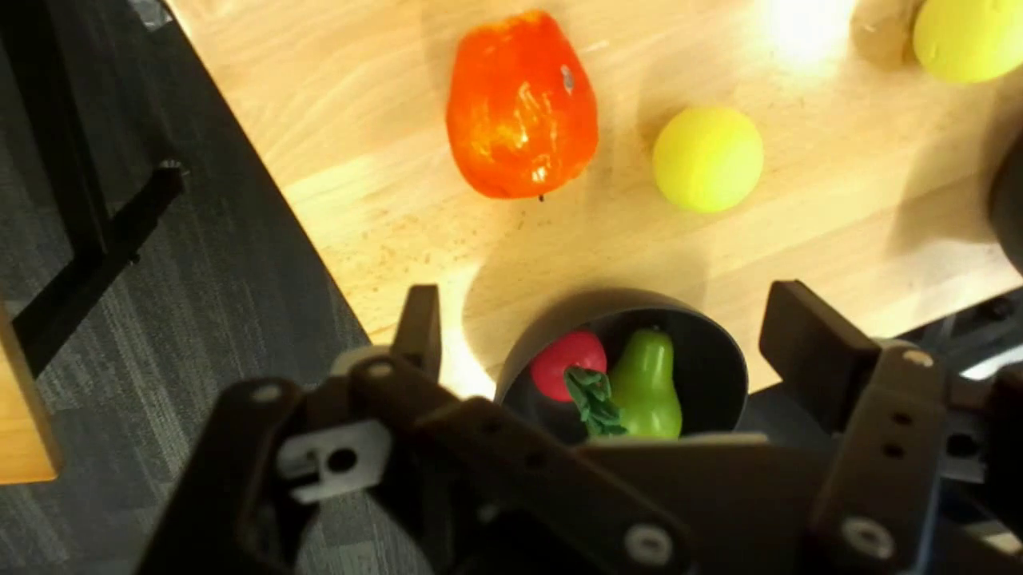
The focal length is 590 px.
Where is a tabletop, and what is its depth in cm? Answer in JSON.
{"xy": [359, 144], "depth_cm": 31.7}
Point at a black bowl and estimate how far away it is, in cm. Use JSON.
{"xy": [712, 374], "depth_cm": 39.9}
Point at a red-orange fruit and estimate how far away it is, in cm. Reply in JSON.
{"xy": [523, 113], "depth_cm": 27.1}
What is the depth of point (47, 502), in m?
1.276
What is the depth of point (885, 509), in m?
0.072
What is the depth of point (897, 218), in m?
0.391
